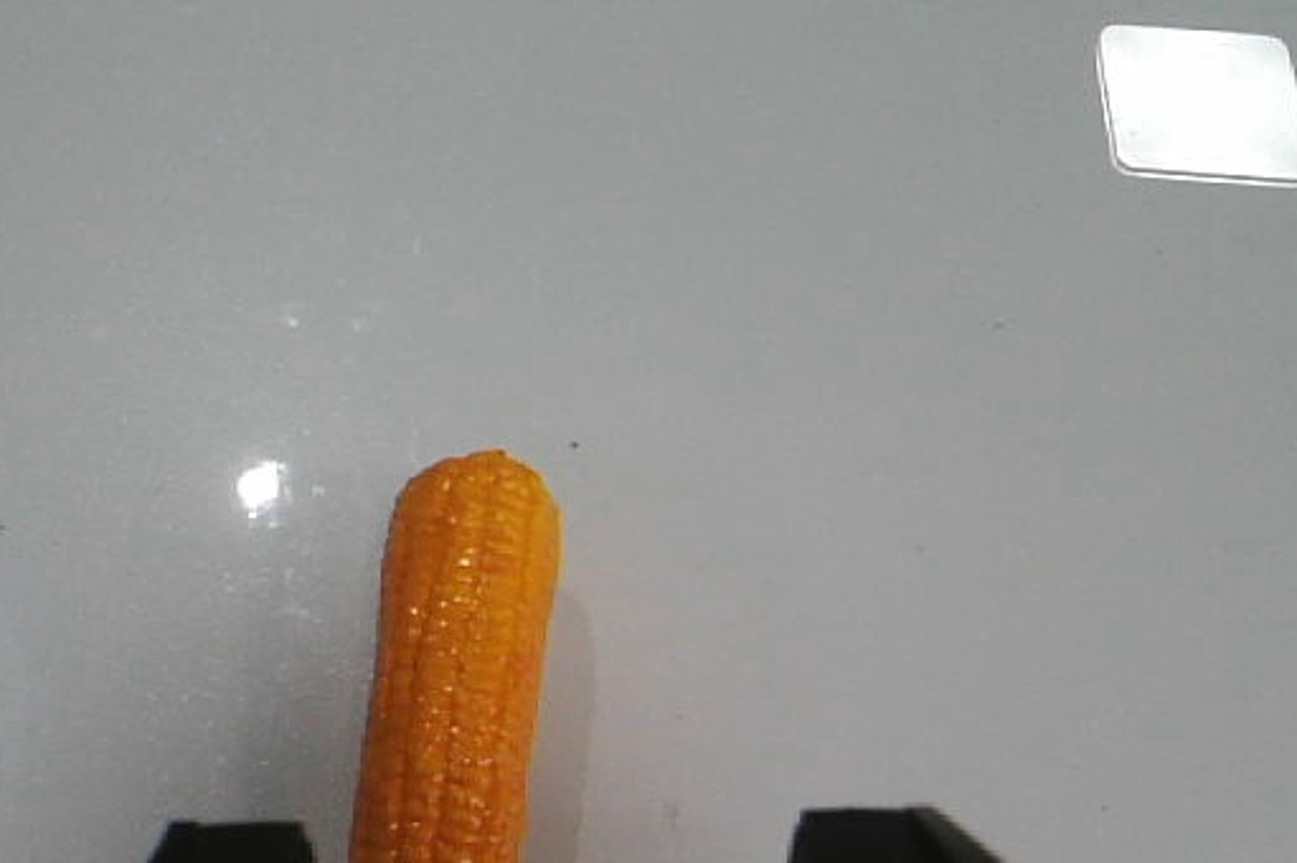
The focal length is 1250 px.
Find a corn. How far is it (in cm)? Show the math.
Position in the image: (473, 541)
Opposite edges: (369, 724), (532, 744)
Span in pixels = sqrt((532 - 369)**2 + (744 - 724)**2) = 164 px
Real span ~ 3.9 cm
Distance from the camera = focal length * real span / span in pixels = 1250 * 3.9 / 164 = 29.7 cm
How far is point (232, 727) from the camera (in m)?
0.325
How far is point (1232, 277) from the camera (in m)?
0.394
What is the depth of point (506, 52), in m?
0.437
